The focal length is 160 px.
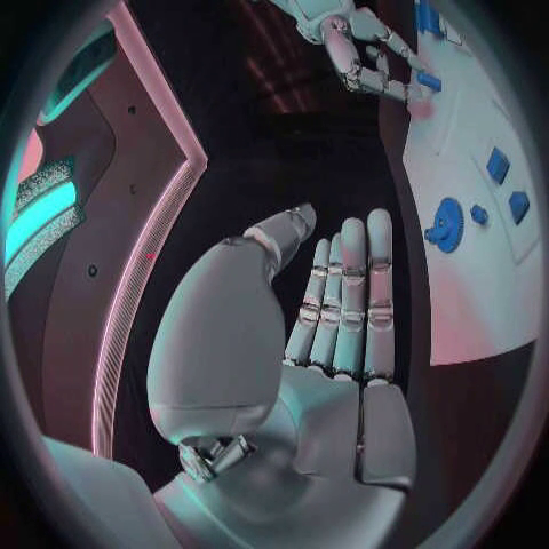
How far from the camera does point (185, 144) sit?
134.1 centimetres

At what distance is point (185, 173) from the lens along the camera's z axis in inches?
54.37

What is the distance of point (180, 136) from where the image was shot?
127.0 centimetres

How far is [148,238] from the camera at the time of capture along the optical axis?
110.6 centimetres

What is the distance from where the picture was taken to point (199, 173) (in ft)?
4.945

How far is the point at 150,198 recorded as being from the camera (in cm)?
115.3

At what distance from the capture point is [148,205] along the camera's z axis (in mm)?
1144

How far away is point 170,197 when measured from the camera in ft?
4.161
